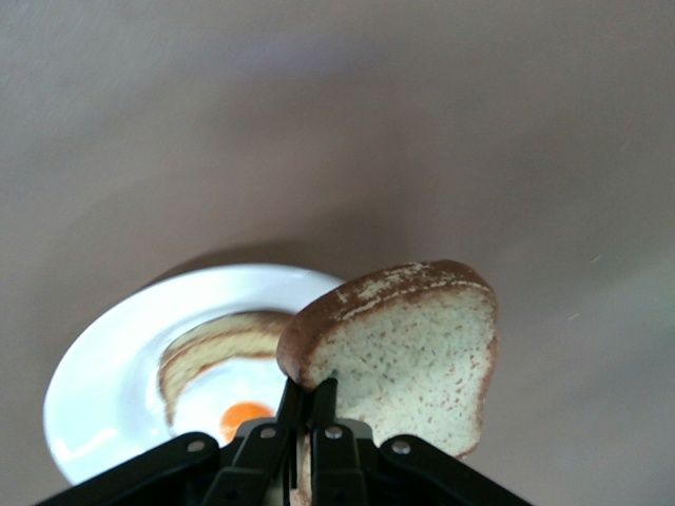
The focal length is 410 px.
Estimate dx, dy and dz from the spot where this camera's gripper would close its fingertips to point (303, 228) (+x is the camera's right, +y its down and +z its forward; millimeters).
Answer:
(-11, -75, 77)

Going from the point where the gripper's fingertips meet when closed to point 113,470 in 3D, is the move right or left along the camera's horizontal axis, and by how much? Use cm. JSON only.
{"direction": "left", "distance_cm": 4.5}

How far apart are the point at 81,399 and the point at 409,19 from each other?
268mm

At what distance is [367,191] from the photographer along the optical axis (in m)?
0.239

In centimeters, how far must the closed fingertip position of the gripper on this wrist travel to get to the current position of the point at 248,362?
8.9

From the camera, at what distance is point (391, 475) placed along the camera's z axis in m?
0.105

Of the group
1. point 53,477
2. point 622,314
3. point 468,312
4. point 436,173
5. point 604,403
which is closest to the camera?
point 468,312

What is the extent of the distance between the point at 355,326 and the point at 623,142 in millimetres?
230

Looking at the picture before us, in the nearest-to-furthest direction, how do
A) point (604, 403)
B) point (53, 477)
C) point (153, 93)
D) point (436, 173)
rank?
1. point (153, 93)
2. point (436, 173)
3. point (53, 477)
4. point (604, 403)

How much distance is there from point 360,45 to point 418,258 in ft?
0.430

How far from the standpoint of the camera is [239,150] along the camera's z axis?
21.4cm

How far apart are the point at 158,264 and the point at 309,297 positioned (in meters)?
0.088

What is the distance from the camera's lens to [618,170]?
10.56 inches

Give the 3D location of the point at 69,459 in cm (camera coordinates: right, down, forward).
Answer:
(-15.8, 11.9, 23.5)

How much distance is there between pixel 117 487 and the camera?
0.308 feet

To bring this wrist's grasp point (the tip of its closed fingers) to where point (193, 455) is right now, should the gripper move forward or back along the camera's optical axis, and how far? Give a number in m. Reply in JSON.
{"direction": "back", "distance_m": 0.058}

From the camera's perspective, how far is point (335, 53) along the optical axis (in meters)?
0.203

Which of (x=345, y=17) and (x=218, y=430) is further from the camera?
(x=218, y=430)

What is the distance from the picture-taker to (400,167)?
0.776 feet

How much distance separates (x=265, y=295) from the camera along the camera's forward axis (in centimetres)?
22.9

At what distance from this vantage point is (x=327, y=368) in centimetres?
15.1

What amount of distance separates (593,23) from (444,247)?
0.148m

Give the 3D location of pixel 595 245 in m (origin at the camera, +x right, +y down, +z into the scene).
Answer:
(0.185, -0.007, 0.293)

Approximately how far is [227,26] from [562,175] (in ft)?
0.709

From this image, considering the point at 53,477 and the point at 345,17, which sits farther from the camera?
the point at 53,477

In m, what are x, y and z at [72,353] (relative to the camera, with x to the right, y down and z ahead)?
(-0.142, 0.052, 0.214)

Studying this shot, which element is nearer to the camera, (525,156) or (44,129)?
(44,129)
